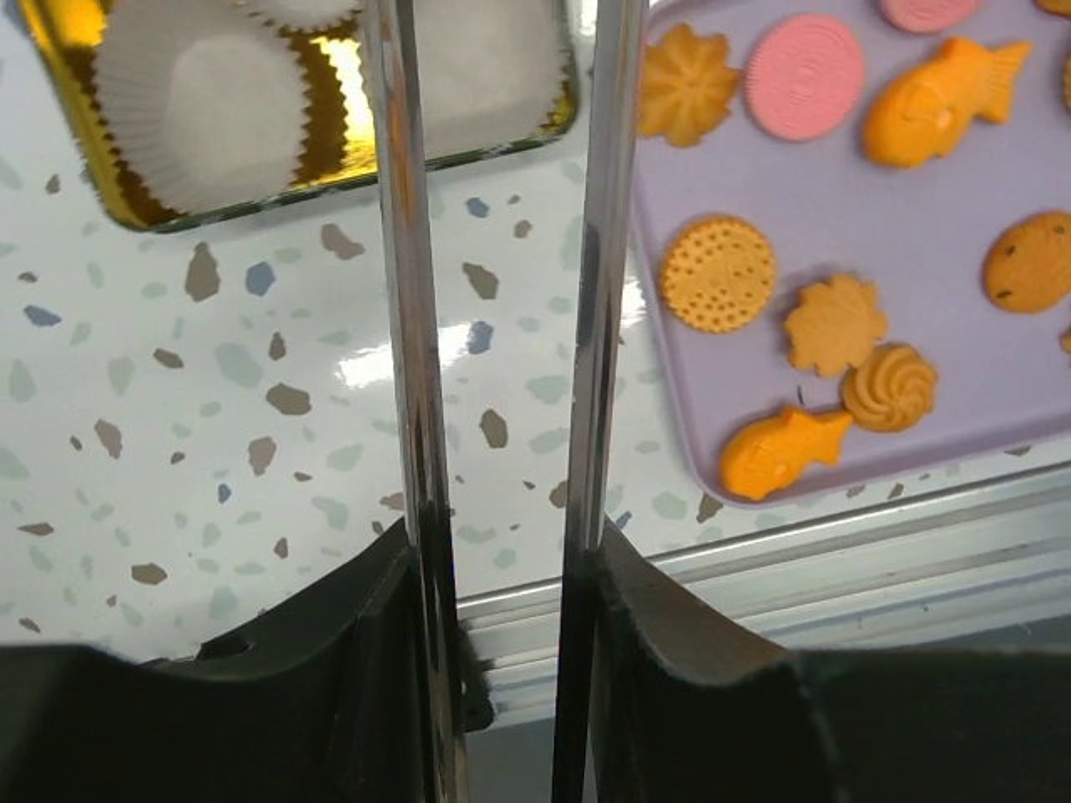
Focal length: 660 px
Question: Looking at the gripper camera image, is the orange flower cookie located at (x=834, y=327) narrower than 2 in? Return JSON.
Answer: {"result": true}

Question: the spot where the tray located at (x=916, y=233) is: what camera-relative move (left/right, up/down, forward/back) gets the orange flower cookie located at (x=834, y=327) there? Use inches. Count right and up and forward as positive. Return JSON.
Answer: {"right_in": 1.3, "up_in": 1.5, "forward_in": -0.1}

